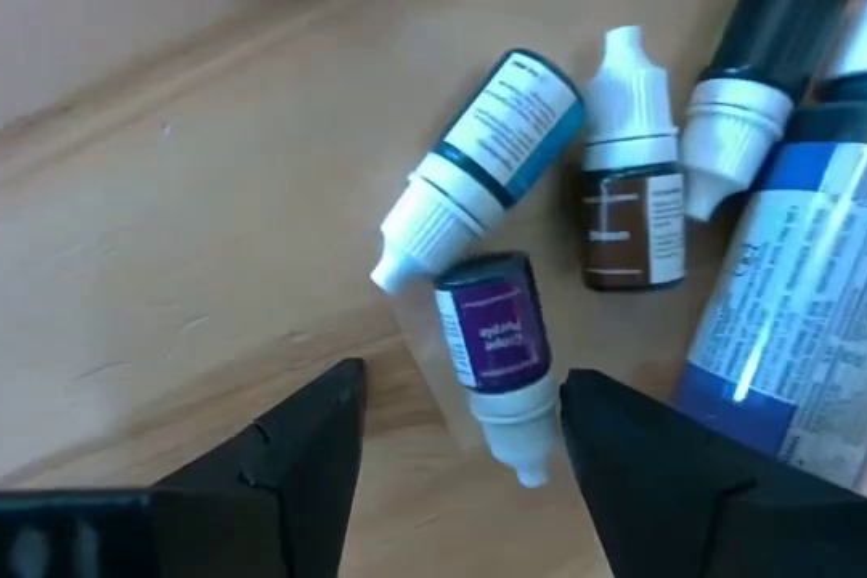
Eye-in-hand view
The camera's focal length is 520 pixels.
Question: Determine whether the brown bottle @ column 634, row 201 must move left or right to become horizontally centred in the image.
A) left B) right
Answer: A)

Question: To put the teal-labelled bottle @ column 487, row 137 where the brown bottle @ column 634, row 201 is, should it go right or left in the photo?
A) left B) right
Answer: B)

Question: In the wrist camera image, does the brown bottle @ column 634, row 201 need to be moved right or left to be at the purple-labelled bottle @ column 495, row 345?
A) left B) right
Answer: A)

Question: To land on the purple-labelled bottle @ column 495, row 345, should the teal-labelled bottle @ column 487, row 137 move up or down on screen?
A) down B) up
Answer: A)

